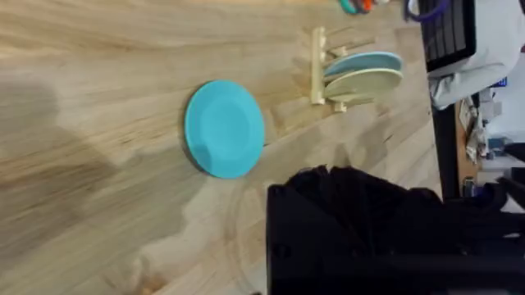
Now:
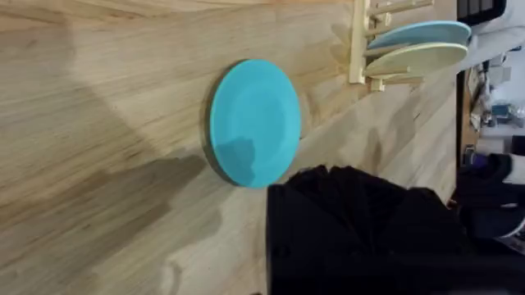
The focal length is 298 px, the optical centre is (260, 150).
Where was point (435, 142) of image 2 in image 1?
[412, 164]
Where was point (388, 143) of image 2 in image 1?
[357, 159]
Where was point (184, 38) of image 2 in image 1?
[166, 64]
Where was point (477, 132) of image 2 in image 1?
[474, 164]
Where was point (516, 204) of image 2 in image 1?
[519, 234]
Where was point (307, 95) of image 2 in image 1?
[271, 111]
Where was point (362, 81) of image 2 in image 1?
[322, 102]
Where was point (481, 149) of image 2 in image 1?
[482, 181]
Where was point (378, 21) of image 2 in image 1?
[336, 56]
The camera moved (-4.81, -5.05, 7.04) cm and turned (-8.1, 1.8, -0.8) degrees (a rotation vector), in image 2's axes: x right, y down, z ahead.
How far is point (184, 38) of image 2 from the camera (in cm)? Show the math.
Same point in image 1: (166, 64)
Lens distortion: small
Without the rotation = (166, 64) rotated by (8.1, -1.8, 0.8) degrees = (152, 13)
Parallax in x = 152 - 184 = -32 px
Pixels from centre = 152 - 260 = -108 px
Depth = (focal length · move right - pixels from centre · move ahead) / parallax = (298 · (-4.81) - (-108) · 7.04) / (-32) = (-1433.38 - (-760.32)) / (-32) = -673.06 / (-32) = 21.0 cm
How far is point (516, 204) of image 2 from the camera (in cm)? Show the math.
Same point in image 1: (519, 234)
Lens distortion: small
Without the rotation = (519, 234) rotated by (8.1, -1.8, 0.8) degrees = (495, 192)
Parallax in x = 495 - 516 = -21 px
Pixels from centre = 495 - 260 = 235 px
Depth = (focal length · move right - pixels from centre · move ahead) / parallax = (298 · (-4.81) - 235 · 7.04) / (-21) = (-1433.38 - 1654.4) / (-21) = -3087.78 / (-21) = 147.0 cm
